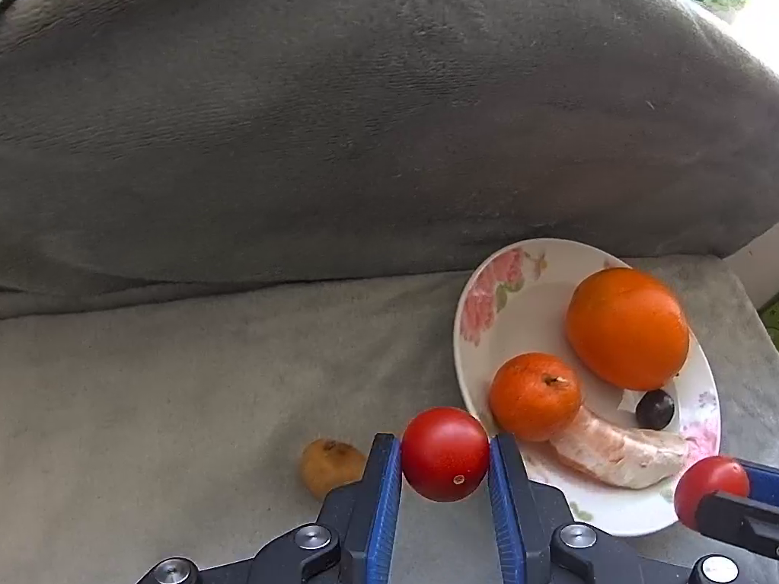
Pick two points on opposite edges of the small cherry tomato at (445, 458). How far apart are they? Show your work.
Actual size: about 2.5 cm
Edges: (445, 407), (445, 501)
Size in pixels = 501 - 407 = 94 px
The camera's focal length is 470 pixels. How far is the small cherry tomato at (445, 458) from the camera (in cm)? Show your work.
Distance from the camera = focal length * actual size / size in pixels = 470 * 2.5 / 94 = 12.5 cm
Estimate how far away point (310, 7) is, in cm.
11.1
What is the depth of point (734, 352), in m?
0.341
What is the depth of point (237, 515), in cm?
17.3
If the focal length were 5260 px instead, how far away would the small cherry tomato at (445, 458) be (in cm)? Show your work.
Distance from the camera = focal length * actual size / size in pixels = 5260 * 2.5 / 94 = 139.9 cm
